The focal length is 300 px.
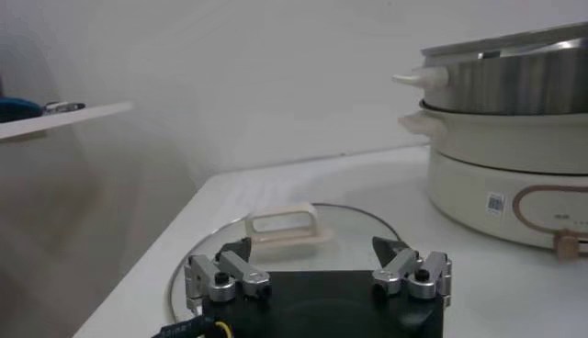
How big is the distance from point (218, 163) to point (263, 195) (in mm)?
234

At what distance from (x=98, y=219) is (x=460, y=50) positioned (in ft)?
3.121

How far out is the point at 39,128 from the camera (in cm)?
41.6

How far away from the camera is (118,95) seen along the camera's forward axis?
0.737m

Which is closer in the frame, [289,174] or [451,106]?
[451,106]

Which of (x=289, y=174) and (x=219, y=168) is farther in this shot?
(x=219, y=168)

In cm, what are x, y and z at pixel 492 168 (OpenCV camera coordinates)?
(21.3, -0.6, 32.3)

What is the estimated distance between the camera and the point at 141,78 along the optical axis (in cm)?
72.2

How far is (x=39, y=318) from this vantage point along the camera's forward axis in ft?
3.286

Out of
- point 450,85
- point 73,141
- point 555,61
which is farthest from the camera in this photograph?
point 73,141

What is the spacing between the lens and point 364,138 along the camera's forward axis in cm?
75.5

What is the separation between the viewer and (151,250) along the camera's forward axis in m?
0.456

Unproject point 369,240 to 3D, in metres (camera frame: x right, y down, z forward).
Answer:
(0.098, 0.086, 0.392)

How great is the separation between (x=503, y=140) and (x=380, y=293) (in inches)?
9.70

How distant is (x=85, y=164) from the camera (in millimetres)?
803

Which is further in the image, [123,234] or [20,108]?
[123,234]

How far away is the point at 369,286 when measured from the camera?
0.156m

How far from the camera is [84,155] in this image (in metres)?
0.794

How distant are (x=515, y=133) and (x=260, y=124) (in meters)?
0.554

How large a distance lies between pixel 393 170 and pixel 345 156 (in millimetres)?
165

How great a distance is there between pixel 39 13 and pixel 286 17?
557 millimetres

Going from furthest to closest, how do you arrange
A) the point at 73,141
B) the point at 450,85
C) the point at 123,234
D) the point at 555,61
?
1. the point at 123,234
2. the point at 73,141
3. the point at 450,85
4. the point at 555,61

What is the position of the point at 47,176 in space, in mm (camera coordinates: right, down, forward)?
(-672, 8, 818)
